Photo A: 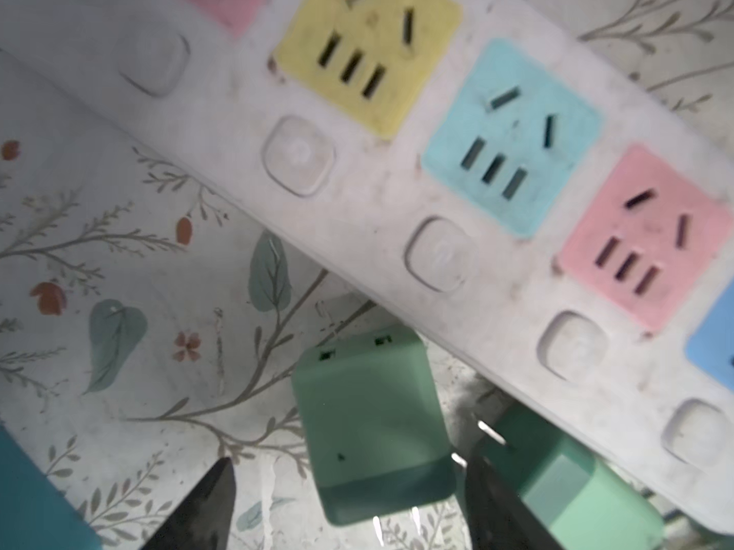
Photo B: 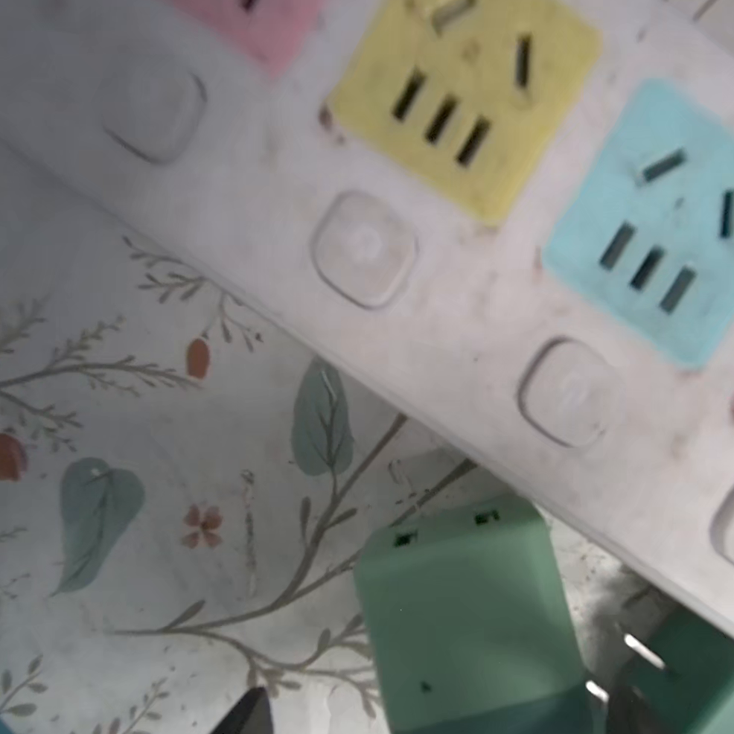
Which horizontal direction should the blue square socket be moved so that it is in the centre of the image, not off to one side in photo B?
Left
